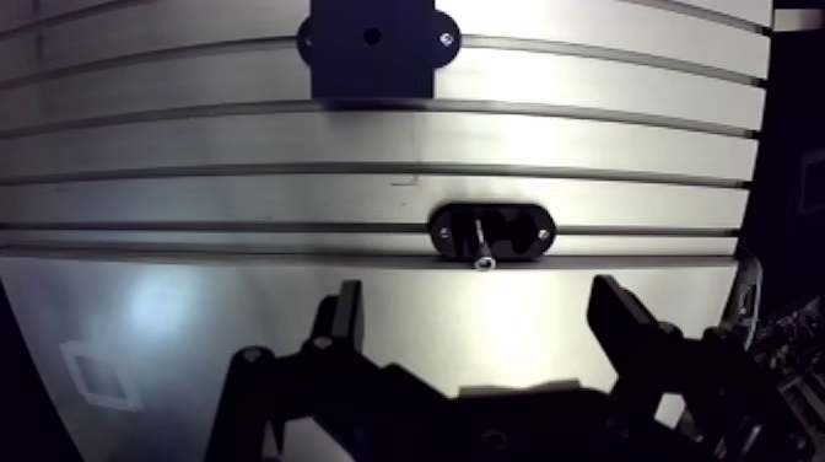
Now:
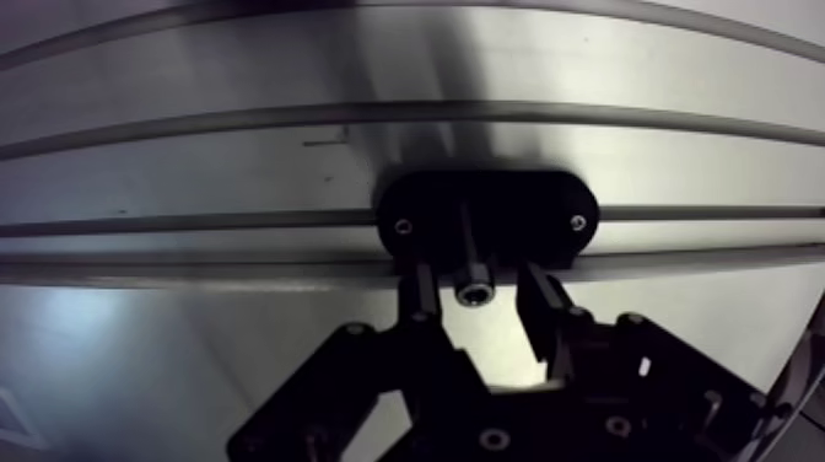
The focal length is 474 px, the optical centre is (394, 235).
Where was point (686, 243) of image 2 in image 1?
[619, 251]
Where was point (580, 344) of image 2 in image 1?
on the gripper
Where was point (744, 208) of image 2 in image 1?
[659, 229]
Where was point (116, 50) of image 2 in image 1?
[280, 119]
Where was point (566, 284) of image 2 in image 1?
[538, 271]
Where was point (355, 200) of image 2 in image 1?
[418, 218]
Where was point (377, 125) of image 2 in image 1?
[433, 176]
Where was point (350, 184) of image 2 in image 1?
[416, 208]
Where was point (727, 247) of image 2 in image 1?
[650, 255]
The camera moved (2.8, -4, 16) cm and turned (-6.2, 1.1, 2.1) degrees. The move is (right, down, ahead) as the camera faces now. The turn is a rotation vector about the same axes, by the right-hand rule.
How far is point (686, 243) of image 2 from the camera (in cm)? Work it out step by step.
Match in image 1: (619, 251)
Lens distortion: too large to triangulate
Depth ≈ 22.7 cm
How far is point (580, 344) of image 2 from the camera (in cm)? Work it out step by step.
Match in image 1: it moves with the camera, so can't triangulate
Depth ≈ 11.3 cm
